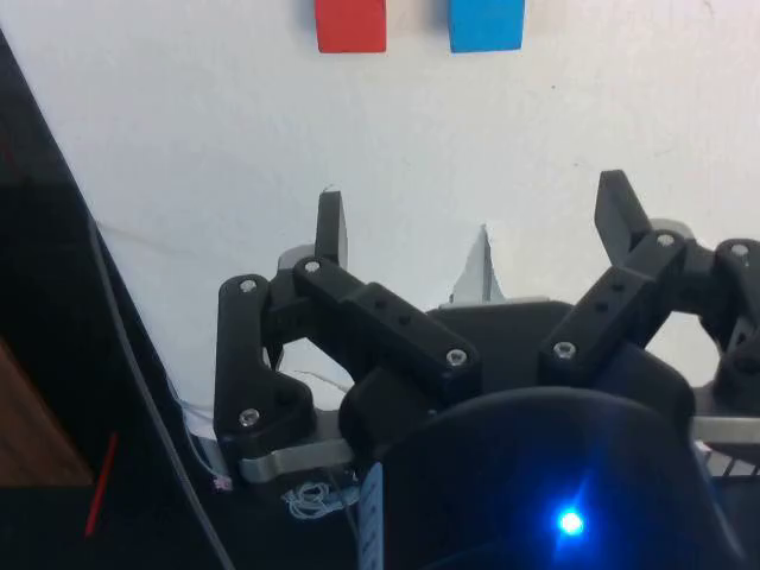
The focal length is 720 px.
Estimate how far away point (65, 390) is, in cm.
203.0
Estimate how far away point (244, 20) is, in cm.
55.2
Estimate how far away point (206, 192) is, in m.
0.675
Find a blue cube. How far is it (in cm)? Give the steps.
Position in the image: (481, 24)
Endpoints: (449, 26), (523, 26)
Apparent span = 523 - 449 = 74 px
True span ~ 5.1 cm
Depth = focal length * true span / apparent span = 720 * 5.1 / 74 = 49.6 cm
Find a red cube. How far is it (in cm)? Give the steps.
Position in the image: (349, 24)
Endpoints: (317, 26), (385, 26)
Apparent span = 385 - 317 = 68 px
True span ~ 4.7 cm
Depth = focal length * true span / apparent span = 720 * 4.7 / 68 = 49.8 cm
